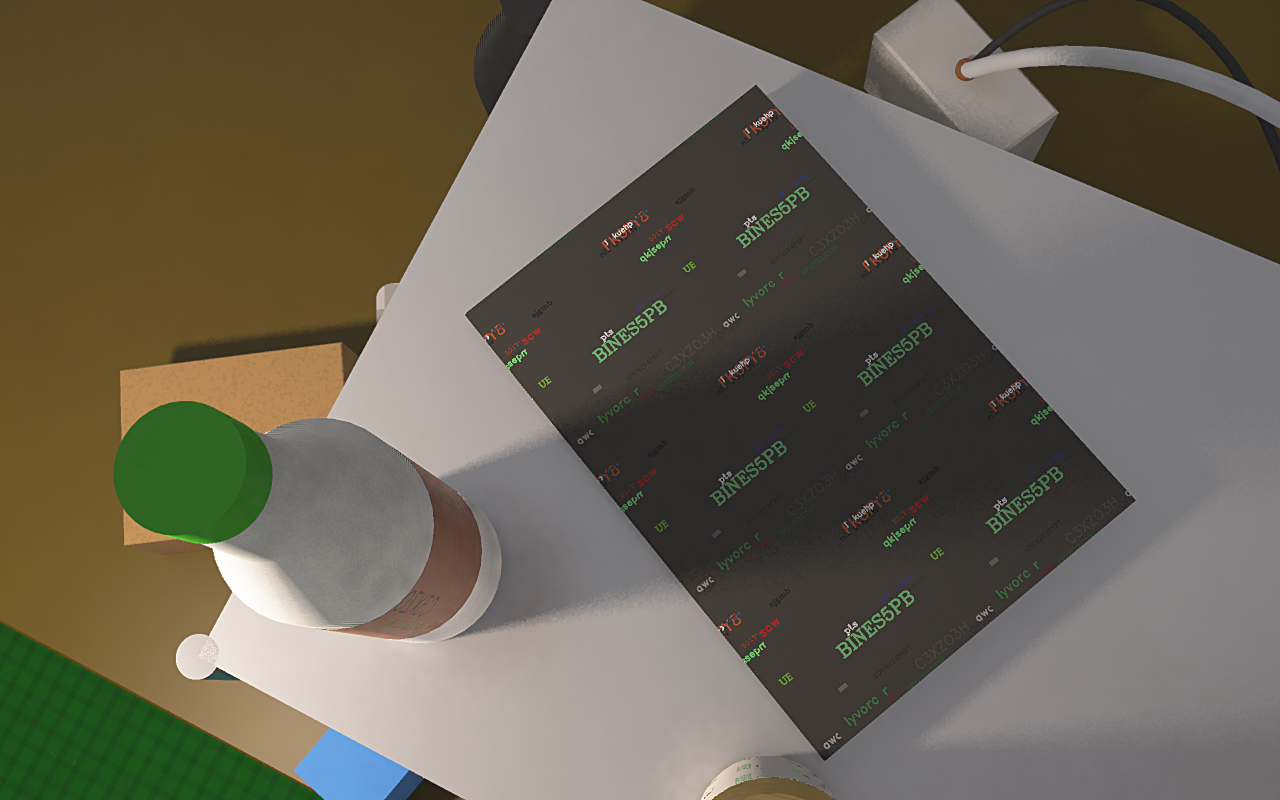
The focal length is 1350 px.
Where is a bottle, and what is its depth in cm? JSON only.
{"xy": [313, 521], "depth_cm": 34.2}
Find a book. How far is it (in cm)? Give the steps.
Location: (797, 418)
Edge pixels: (620, 191), (979, 630)
Span in pixels = √((979 - 620)² + (630 - 191)²) = 567 px
Actual span ≈ 21.7 cm
Depth = focal length × actual span / span in pixels = 1350 × 21.7 / 567 = 51.7 cm
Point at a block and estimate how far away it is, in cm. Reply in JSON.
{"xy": [354, 771], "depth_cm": 83.8}
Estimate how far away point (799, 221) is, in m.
0.528
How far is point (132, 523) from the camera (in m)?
0.890
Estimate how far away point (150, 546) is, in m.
0.904
